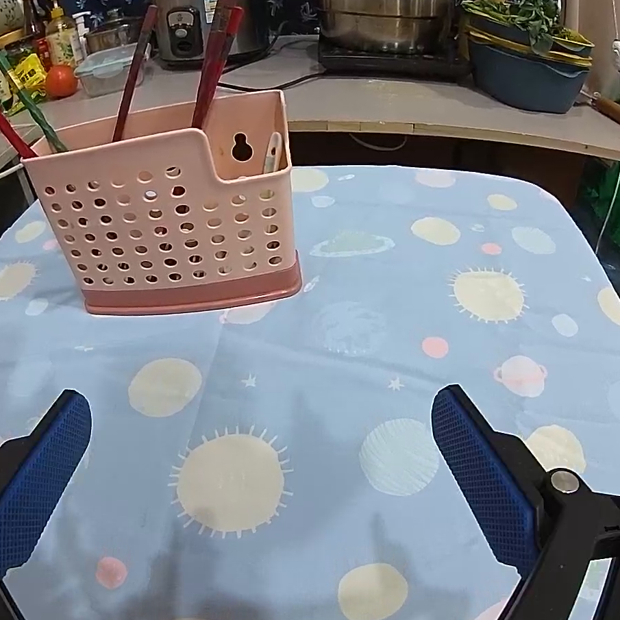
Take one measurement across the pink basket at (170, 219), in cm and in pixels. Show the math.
Actual size ≈ 16.0 cm
Opposite edges: (151, 108), (180, 311)
Apparent size = √((180 - 151)² + (311 - 108)²) = 205 px
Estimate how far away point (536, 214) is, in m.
0.390
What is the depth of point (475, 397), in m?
0.241
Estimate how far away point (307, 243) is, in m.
0.382
